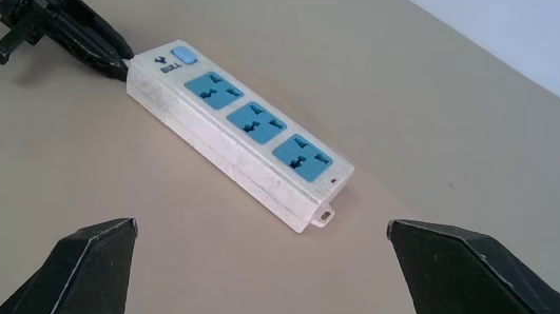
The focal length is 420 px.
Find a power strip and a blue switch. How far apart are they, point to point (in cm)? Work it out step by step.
Power strip: at (253, 142), depth ≈ 29.0 cm
Blue switch: at (180, 52), depth ≈ 33.7 cm
Difference in the image plane ≈ 9.7 cm
Depth difference = 33.7 - 29.0 = 4.7 cm
Distance = √(difference in the image plane² + depth difference²) = √(9.7² + 4.7²) = 10.8 cm
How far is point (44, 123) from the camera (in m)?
0.29
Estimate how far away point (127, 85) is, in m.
0.33
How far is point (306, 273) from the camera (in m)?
0.28
